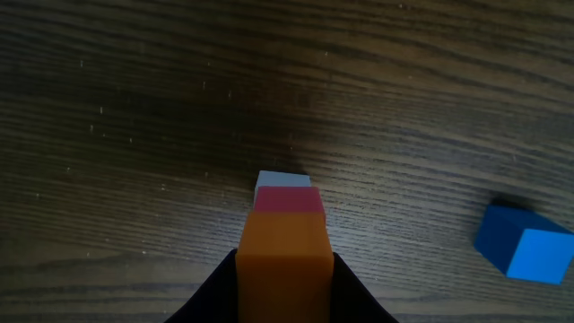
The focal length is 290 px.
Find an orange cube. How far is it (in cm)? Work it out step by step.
Position in the image: (283, 257)
Endpoints: (237, 267), (333, 267)
Apparent size = 333 - 237 = 96 px
Physical size ~ 2.6 cm
Distance = focal length * physical size / apparent size = 290 * 2.6 / 96 = 7.9 cm
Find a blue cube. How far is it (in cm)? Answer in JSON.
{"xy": [525, 243], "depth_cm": 13.2}
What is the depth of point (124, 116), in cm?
14.6
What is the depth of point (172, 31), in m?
0.136
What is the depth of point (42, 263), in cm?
16.8
